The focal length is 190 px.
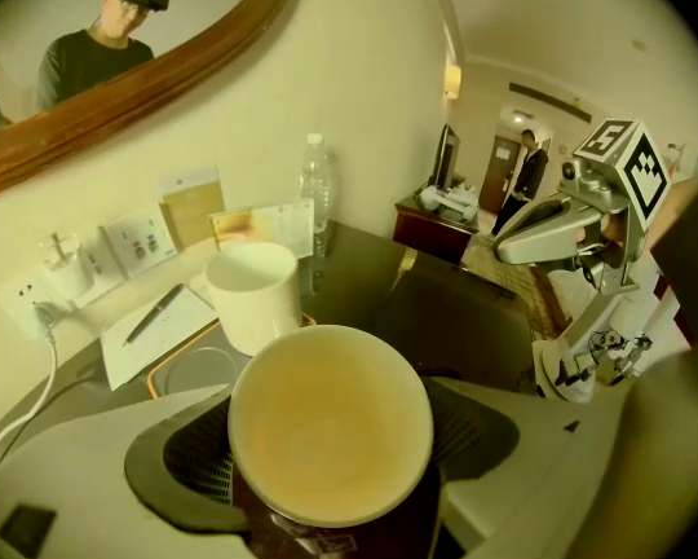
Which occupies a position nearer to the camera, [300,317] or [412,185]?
[300,317]

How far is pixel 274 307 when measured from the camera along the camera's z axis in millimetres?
149

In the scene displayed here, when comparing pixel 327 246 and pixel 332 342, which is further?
pixel 327 246

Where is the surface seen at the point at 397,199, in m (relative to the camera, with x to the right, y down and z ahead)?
(0.297, -0.479, 1.126)

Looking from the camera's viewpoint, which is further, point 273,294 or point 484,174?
point 484,174

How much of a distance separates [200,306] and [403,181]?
121.3 cm

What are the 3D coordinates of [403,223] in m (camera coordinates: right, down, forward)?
(0.323, -0.329, 1.109)

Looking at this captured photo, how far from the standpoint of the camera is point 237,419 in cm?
6.6

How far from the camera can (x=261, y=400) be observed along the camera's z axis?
0.266 ft

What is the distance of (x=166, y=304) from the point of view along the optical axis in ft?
0.714

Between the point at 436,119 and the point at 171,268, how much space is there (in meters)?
2.025

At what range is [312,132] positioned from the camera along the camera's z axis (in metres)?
0.398

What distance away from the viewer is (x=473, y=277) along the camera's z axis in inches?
15.58

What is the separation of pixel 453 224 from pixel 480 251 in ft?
5.830

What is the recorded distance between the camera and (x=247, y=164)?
0.303 meters

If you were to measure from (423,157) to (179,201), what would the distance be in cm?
160.9

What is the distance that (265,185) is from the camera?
0.357m

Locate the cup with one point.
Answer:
[328,425]
